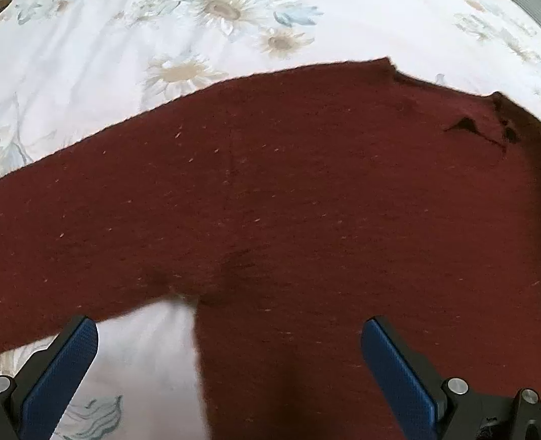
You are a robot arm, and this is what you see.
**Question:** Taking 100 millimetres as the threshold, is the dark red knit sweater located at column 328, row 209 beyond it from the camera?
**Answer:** yep

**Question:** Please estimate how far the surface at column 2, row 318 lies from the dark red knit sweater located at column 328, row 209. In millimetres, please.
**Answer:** Around 249 millimetres, point to point.

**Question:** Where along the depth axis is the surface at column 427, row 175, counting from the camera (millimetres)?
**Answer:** The surface at column 427, row 175 sits about 228 millimetres away.

